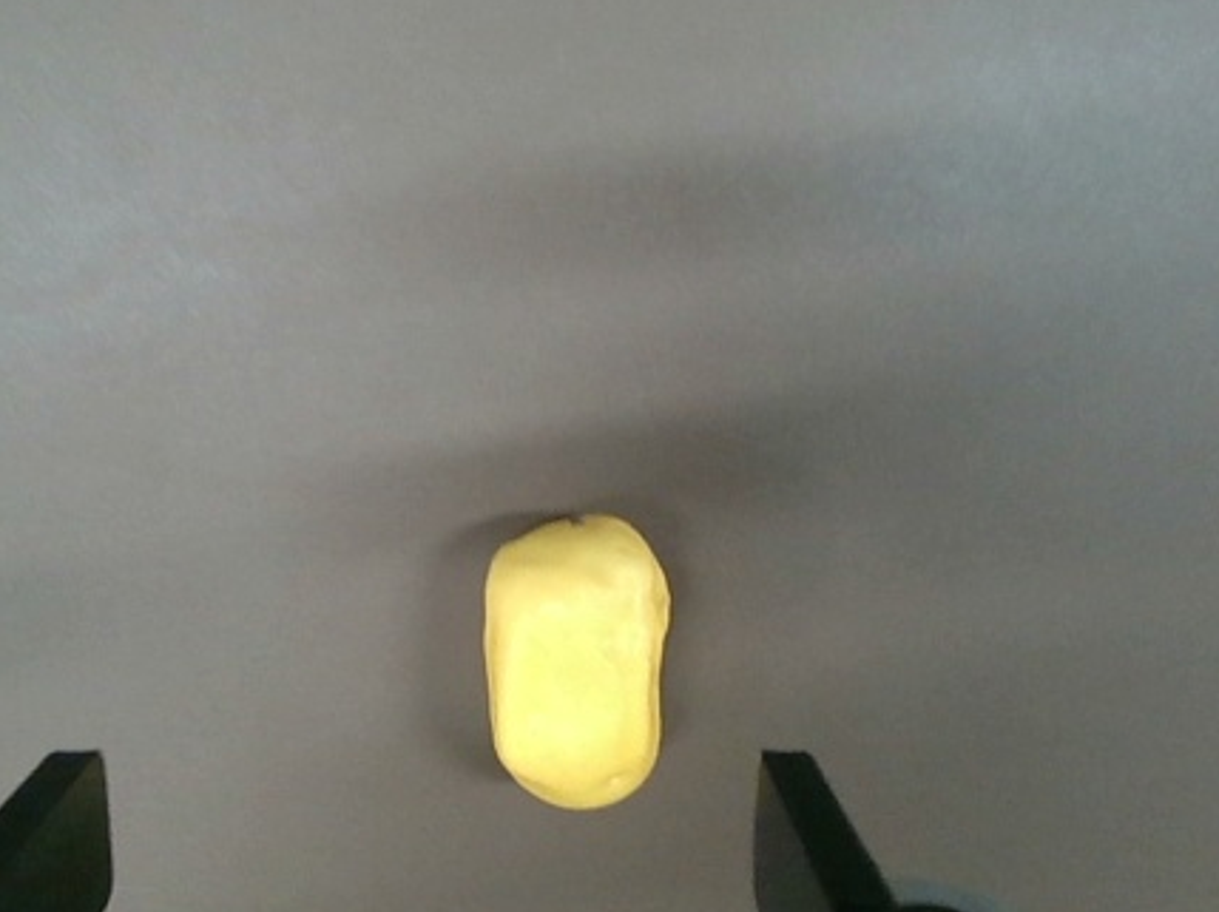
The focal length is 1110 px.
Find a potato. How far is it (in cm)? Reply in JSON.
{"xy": [581, 595], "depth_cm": 30.4}
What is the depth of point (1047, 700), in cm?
36.7
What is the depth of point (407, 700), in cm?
35.5
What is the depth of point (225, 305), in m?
0.332
